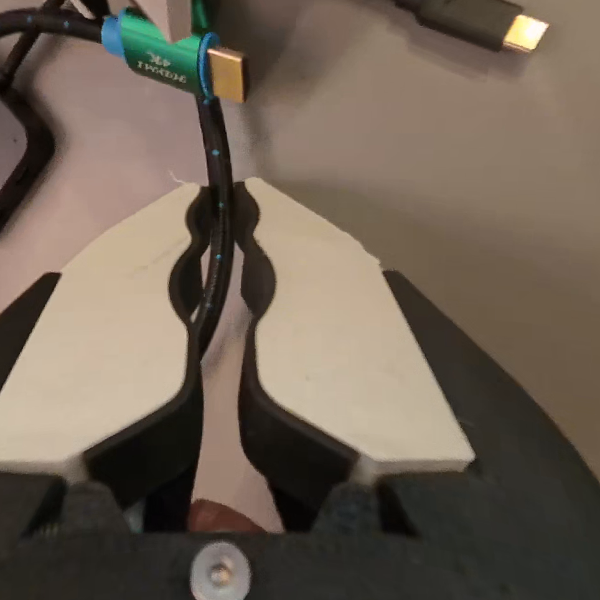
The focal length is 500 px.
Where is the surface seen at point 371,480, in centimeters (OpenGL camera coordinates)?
(0.8, -2.1, -6.8)

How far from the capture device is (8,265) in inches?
7.10

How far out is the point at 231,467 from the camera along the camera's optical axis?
172 mm

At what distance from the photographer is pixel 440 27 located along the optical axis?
0.396 ft

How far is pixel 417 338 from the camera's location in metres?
0.09

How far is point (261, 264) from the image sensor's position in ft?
0.32

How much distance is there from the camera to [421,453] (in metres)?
0.07

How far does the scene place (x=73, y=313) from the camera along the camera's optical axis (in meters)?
0.08

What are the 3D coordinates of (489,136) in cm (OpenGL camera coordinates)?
(4.6, 4.2, -13.0)

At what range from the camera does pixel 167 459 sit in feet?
0.24

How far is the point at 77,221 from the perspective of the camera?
0.549ft

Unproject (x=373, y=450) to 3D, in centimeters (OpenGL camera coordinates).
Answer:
(0.8, -1.8, -6.9)
